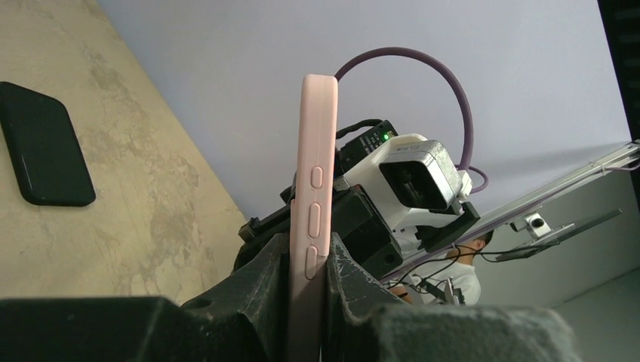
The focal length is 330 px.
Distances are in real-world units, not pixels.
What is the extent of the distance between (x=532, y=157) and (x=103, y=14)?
101.1 cm

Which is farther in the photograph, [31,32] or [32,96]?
[31,32]

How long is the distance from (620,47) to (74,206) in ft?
9.701

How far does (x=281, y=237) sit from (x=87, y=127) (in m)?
0.461

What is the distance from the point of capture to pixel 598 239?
2.810 meters

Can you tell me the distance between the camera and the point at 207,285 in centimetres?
52.6

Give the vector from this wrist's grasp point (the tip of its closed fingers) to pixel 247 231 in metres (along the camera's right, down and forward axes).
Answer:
(-0.049, 0.010, 0.092)

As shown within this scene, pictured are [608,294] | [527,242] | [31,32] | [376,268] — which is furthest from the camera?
[608,294]

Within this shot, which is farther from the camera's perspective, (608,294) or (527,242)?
(608,294)

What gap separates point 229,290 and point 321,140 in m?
0.047

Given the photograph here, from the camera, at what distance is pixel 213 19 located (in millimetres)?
691

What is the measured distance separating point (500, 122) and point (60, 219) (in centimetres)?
83.9

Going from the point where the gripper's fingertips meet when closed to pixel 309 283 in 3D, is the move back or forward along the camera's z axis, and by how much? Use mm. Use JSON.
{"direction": "back", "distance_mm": 52}

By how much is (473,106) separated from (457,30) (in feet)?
0.566

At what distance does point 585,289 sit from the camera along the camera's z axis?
2.982 meters

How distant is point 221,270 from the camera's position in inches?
23.21

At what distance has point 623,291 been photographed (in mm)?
2899

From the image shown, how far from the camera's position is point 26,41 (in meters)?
0.430

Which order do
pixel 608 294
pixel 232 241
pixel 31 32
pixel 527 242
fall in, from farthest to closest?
pixel 608 294
pixel 527 242
pixel 232 241
pixel 31 32

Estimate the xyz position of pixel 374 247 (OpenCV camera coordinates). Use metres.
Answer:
(0.034, 0.043, 0.221)

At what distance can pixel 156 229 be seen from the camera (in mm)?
483

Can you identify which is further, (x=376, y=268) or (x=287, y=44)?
(x=287, y=44)

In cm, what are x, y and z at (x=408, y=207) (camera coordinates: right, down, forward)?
(6.1, 1.7, 23.8)

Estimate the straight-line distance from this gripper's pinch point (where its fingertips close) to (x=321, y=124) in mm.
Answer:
69

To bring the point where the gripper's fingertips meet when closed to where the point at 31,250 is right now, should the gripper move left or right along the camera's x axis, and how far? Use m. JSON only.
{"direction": "left", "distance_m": 0.272}

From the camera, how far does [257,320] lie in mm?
64

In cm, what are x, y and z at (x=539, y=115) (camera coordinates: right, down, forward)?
(50.8, -16.4, 76.0)
